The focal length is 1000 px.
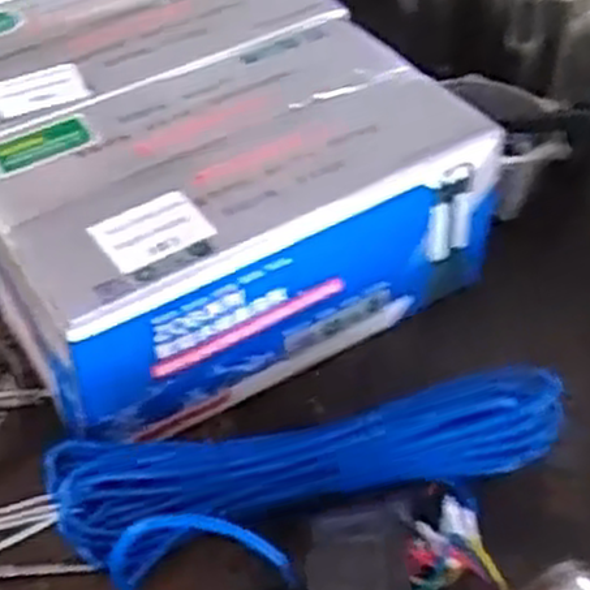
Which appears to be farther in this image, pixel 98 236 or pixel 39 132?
pixel 39 132

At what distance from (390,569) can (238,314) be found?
0.793 feet

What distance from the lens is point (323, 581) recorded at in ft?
2.000

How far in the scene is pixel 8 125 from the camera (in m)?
0.841

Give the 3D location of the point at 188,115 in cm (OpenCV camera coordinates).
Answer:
(-9.2, -15.4, 84.7)

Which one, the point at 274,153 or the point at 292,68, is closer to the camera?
the point at 274,153

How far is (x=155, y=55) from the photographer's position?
920 mm

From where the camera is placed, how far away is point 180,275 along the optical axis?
719 mm

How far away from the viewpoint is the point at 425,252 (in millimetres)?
872

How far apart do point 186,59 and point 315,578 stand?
50.9cm

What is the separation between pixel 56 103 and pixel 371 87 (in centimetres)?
27.7

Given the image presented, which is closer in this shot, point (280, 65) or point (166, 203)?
point (166, 203)

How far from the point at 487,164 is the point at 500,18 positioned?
0.310 metres

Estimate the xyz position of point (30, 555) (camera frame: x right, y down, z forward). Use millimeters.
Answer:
(-195, 191, 743)

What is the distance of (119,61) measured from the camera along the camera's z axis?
90.9 cm

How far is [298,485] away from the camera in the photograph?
0.749 m

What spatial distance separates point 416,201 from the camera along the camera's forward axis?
82.3 centimetres

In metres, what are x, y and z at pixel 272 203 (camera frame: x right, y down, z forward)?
(-0.018, -0.071, 0.772)

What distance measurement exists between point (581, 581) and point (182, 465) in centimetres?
28.3

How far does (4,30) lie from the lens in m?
0.957

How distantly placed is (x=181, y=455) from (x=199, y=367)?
73 mm
